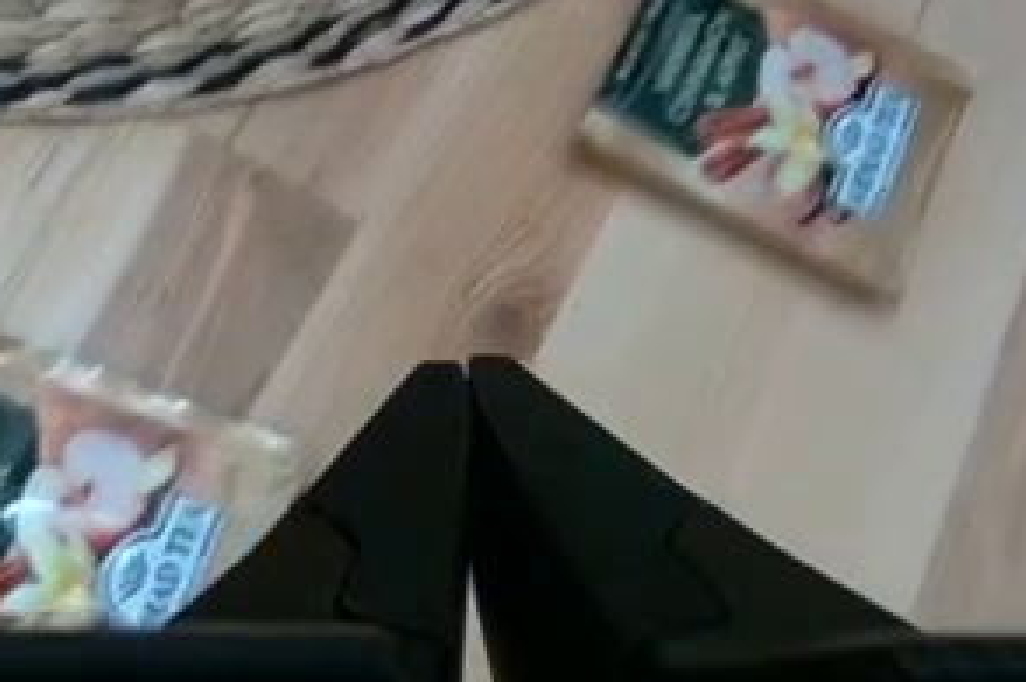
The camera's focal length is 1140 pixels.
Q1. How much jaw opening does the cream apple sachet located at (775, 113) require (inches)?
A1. 2.9 inches

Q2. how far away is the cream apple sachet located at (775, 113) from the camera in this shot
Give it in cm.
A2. 24.7 centimeters

